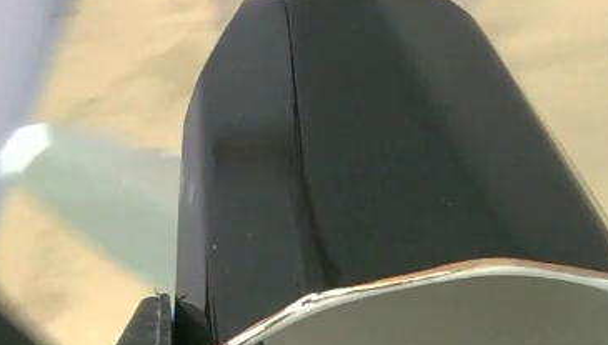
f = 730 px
shallower of the spot at pixel x=313, y=67 and the spot at pixel x=107, y=199: the spot at pixel x=313, y=67
Euclidean distance the spot at pixel x=313, y=67 to the spot at pixel x=174, y=55: 0.64 metres
closer to camera (the spot at pixel x=430, y=160 vs the spot at pixel x=423, y=314): the spot at pixel x=430, y=160
farther from viewpoint the spot at pixel x=174, y=55 vs the spot at pixel x=84, y=149: the spot at pixel x=174, y=55
